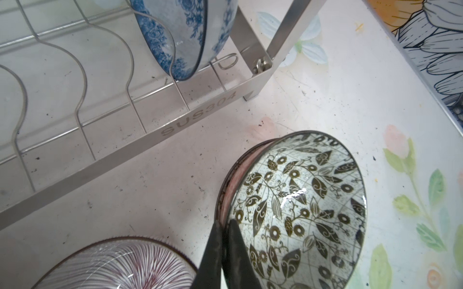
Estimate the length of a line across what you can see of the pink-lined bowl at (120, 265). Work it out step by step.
Real size ≈ 9.2 cm
Edges: (59, 262), (192, 262)
Apparent size = 192 - 59 = 133 px
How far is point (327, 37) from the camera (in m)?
0.24
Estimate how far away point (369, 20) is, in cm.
27.1
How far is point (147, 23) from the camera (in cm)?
15.2
